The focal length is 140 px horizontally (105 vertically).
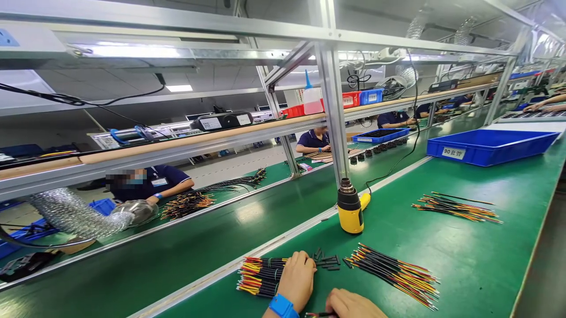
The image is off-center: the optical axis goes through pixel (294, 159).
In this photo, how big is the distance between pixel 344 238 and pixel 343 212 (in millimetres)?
127

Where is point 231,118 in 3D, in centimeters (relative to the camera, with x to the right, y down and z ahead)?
(-15.2, -13.2, 34.0)

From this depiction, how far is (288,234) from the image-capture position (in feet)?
1.710

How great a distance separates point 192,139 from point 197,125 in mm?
69

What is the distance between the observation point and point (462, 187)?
624 millimetres

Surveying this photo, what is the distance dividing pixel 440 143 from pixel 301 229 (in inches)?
43.15

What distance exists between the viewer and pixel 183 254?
0.734 m

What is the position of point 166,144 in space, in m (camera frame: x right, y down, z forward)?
(-0.257, -0.040, 0.282)

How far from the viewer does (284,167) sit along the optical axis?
1371 mm

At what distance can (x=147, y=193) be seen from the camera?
4.074 ft

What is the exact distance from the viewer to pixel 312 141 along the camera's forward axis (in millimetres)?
1440

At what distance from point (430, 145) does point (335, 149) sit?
2.979ft

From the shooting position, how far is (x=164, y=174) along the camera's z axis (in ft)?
3.757

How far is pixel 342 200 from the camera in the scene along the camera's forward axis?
0.421 meters

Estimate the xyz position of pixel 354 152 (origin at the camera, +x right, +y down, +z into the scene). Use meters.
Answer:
(0.559, -0.096, 1.303)

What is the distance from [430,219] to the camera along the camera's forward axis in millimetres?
477

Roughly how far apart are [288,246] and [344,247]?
182mm
